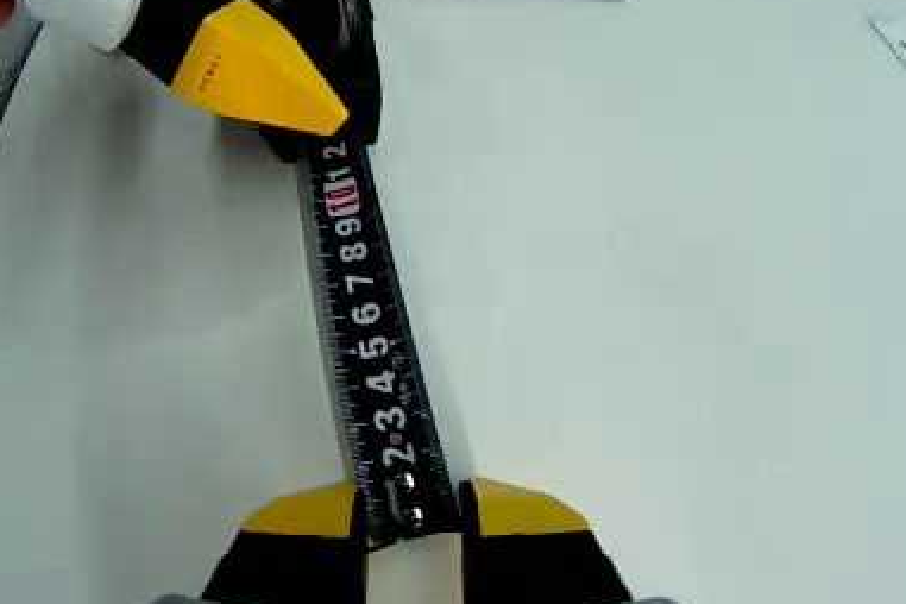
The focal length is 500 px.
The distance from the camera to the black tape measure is twelve centimetres.
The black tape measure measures two centimetres across.
